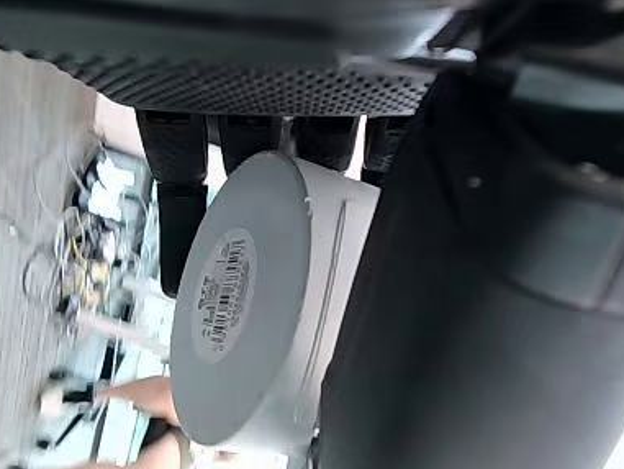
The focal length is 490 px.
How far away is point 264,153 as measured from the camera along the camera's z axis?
0.115 metres

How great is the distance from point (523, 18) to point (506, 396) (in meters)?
0.037

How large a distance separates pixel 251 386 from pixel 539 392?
0.177 feet

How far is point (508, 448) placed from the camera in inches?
2.06

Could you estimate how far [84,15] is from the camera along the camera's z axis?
0.048 m

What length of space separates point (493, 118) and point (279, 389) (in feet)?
0.187

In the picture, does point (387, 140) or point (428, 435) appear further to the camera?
point (387, 140)

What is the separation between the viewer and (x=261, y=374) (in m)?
0.088

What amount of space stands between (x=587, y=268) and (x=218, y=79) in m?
0.061

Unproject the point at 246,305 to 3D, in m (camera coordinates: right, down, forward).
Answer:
(-0.014, 0.015, 0.101)

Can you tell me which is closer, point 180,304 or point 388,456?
point 388,456

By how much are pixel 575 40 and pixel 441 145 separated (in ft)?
0.049

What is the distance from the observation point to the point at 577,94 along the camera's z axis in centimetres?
4.9

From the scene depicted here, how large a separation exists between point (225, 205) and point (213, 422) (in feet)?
0.173

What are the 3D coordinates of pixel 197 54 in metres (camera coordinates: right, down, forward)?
(-0.013, -0.020, 0.056)

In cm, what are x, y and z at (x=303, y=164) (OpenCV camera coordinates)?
(-0.2, -1.5, 10.3)

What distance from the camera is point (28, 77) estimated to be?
4.155ft

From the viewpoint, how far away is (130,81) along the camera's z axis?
8.2 cm

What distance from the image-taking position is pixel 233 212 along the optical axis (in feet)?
0.390

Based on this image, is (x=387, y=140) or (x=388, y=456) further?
(x=387, y=140)

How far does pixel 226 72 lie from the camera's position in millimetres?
77
